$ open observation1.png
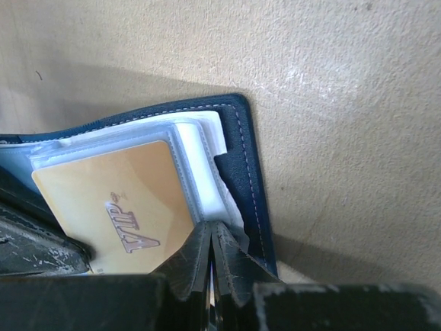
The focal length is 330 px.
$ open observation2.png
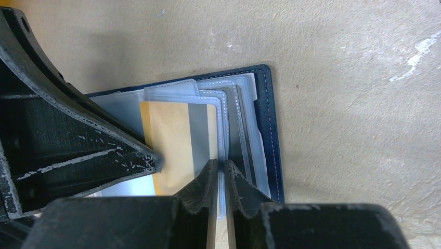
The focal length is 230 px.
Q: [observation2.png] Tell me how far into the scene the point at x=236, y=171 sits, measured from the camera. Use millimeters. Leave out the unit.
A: 117
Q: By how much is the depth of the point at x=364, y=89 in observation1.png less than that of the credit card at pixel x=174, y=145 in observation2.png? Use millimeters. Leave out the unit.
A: 75
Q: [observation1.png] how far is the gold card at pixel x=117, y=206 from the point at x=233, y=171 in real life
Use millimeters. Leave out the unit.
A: 49
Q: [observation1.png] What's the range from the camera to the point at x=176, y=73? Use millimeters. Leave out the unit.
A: 128
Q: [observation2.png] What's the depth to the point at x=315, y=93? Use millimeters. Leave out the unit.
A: 133
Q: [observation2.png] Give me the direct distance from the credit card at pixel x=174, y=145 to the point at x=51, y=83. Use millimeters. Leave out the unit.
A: 79
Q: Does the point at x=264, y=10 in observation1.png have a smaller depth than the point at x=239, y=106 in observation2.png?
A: Yes.
